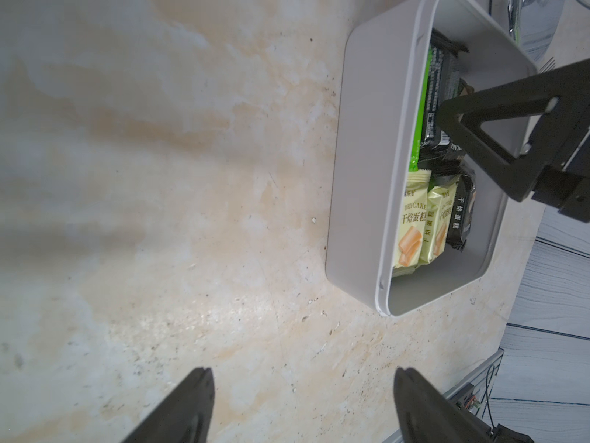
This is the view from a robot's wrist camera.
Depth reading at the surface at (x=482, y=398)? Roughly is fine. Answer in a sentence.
That's 600 millimetres.
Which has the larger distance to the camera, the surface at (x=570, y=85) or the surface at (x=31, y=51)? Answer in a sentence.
The surface at (x=570, y=85) is further.
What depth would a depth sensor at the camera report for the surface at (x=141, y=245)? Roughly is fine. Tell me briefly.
Close to 124 millimetres.
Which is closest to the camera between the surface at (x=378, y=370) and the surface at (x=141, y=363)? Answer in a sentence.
The surface at (x=141, y=363) is nearer.
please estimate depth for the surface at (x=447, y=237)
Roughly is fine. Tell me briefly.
About 246 millimetres.
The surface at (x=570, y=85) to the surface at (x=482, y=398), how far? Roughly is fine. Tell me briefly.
Estimated: 752 millimetres.
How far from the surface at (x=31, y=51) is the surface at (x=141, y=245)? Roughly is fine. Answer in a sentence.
It's about 79 millimetres.
